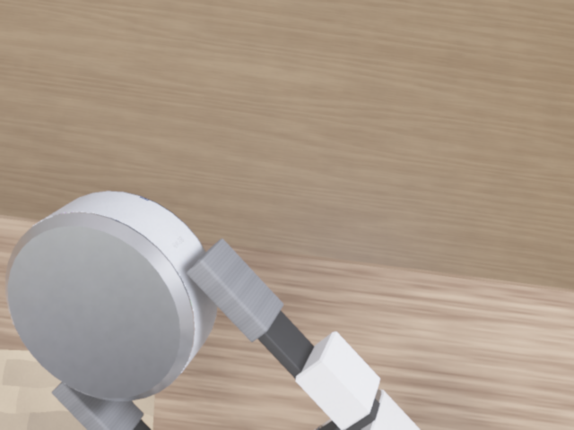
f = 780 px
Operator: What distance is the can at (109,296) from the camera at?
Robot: ~30.7 centimetres.
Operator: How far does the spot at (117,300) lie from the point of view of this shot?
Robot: ~30.7 centimetres.
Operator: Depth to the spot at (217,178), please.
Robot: ~137.9 centimetres.
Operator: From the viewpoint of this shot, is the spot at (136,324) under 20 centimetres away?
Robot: No.
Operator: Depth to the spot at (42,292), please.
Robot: ~31.6 centimetres.
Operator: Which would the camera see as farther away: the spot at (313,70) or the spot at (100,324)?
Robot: The spot at (313,70).
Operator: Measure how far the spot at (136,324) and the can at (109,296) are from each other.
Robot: ~1.5 centimetres.
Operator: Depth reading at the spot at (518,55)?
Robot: ~144.0 centimetres.
